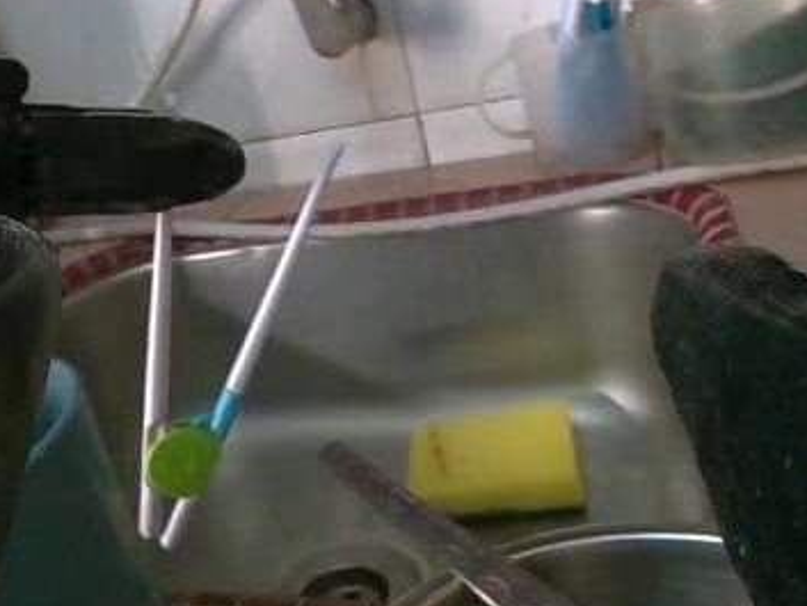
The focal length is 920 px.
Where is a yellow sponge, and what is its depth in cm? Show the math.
Position in the image: (506, 460)
Endpoints: (410, 469), (574, 454)
Size in pixels = sqrt((574 - 410)^2 + (469 - 454)^2) = 165 px
Real size: about 9.4 cm
Distance from the camera = focal length * real size / size in pixels = 920 * 9.4 / 165 = 52.4 cm
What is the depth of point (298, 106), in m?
0.656
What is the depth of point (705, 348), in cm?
9.0
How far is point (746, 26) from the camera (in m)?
0.439
